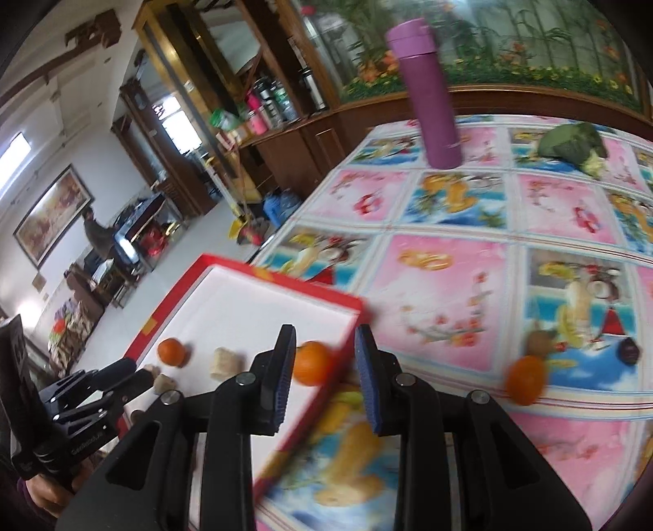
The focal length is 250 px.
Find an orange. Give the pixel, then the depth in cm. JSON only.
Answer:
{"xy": [311, 362], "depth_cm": 16.4}

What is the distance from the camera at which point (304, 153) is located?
1.389 metres

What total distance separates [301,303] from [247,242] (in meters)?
2.045

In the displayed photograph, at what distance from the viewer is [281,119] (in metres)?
1.479

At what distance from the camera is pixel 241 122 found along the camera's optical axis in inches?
63.44

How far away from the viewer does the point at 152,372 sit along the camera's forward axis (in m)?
0.231

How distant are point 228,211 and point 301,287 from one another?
10.294 feet

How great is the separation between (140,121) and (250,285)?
3815 mm

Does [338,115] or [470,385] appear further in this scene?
[338,115]

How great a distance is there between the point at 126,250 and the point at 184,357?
350.1cm

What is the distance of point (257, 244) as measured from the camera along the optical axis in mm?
2022

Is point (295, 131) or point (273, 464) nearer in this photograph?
point (273, 464)

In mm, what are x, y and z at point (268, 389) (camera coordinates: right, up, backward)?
(-18, -39, -74)

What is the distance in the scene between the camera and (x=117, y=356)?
1834 mm

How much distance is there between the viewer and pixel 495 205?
234 mm

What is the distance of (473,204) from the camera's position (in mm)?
251

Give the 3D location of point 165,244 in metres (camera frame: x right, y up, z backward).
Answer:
(-2.487, 0.390, -3.393)

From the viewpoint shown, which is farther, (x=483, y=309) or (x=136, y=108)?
(x=136, y=108)
